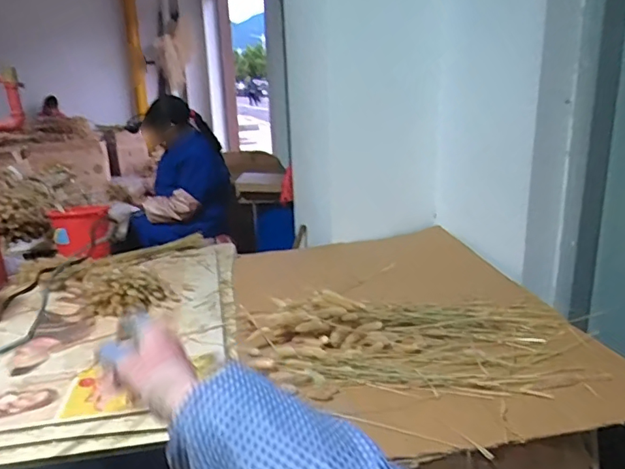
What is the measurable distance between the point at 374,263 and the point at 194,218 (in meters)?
1.310

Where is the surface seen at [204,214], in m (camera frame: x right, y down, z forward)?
(-0.517, -0.095, 2.399)

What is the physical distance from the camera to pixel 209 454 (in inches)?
15.28

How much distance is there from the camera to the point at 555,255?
118.9cm

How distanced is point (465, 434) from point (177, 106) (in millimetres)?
2083

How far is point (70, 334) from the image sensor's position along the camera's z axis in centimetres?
117.0

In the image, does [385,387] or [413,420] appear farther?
[385,387]

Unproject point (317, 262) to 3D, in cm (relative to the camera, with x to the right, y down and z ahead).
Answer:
(1.2, 7.5, 133.3)

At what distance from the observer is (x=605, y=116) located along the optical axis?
1009 mm

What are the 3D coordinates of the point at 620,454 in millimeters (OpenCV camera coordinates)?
(579, 416, 989)

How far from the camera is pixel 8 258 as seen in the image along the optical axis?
1.990m

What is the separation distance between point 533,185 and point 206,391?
39.80 inches

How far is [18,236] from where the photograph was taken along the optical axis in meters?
1.986

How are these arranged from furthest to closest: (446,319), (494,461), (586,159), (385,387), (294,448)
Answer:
(586,159) → (446,319) → (385,387) → (494,461) → (294,448)

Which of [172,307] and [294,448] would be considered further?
[172,307]

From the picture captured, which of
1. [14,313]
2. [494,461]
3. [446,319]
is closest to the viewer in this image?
[494,461]

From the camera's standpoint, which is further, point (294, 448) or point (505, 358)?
point (505, 358)

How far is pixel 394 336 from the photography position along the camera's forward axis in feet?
2.898

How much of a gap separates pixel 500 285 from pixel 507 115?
0.390 metres

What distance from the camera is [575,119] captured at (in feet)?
3.407

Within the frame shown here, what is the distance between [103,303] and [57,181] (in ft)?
5.353

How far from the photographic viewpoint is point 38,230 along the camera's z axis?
1992 mm

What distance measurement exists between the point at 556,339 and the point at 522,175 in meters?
0.508
